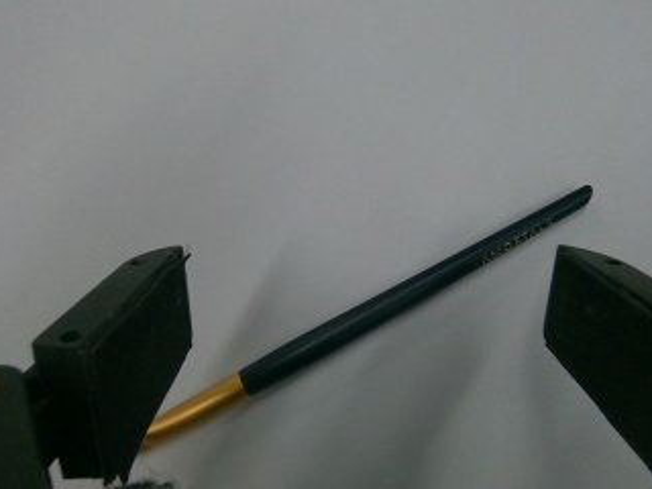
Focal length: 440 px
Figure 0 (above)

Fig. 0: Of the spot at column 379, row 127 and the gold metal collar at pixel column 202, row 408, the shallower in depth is the gold metal collar at pixel column 202, row 408.
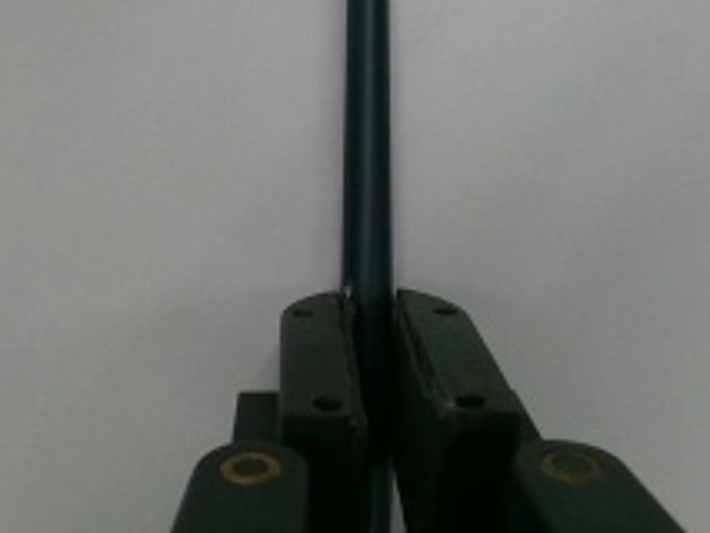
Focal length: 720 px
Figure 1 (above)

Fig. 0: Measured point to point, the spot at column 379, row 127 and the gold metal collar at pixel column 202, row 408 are 10cm apart.
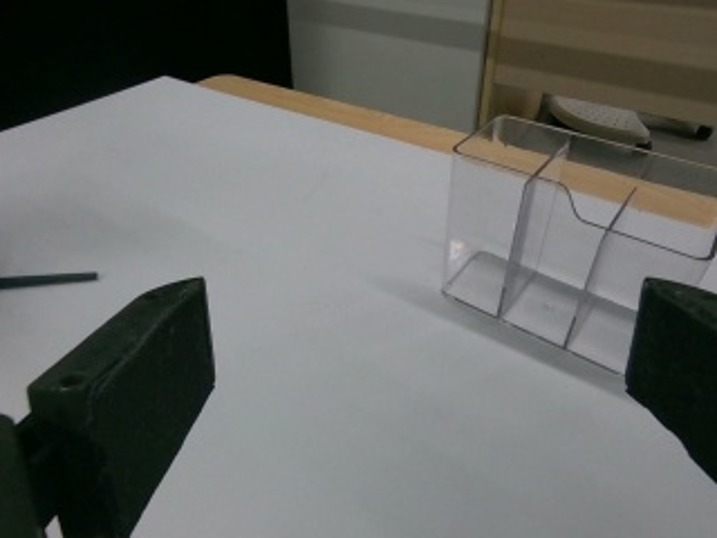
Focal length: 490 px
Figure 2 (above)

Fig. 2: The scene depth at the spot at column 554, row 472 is 22cm.
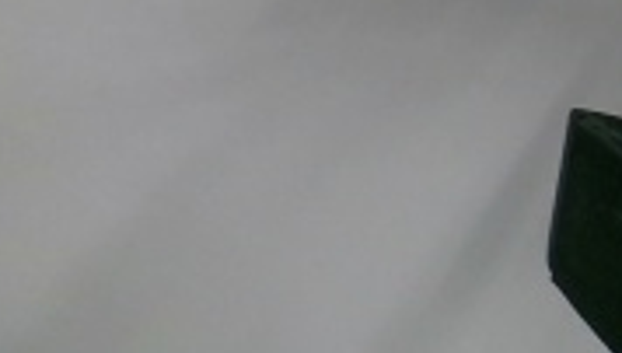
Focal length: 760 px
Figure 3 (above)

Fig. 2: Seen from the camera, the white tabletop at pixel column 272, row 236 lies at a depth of 37cm.
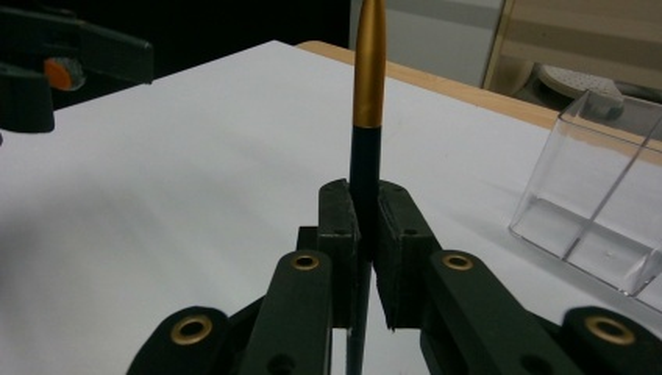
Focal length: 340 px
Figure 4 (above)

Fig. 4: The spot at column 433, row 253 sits 7cm from the camera.
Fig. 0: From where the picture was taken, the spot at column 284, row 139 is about 14cm away.
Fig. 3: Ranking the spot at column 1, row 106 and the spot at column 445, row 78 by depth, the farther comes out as the spot at column 445, row 78.
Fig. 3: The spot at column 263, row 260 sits 23cm from the camera.
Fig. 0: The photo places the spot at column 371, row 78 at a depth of 15cm.
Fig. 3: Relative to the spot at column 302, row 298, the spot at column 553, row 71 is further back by 10cm.
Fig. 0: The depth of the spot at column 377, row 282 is 13cm.
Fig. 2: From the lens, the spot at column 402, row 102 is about 164cm away.
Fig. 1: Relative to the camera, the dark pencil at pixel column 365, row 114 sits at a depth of 11cm.
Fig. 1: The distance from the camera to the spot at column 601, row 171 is 11cm.
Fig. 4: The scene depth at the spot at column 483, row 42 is 135cm.
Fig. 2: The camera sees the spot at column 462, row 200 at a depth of 26cm.
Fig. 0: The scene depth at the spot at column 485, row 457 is 11cm.
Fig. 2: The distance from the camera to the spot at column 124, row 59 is 127cm.
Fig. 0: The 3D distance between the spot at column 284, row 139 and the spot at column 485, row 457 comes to 11cm.
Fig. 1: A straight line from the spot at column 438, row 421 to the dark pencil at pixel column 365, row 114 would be 5cm long.
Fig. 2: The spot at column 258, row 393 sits 26cm from the camera.
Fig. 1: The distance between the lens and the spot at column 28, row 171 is 11cm.
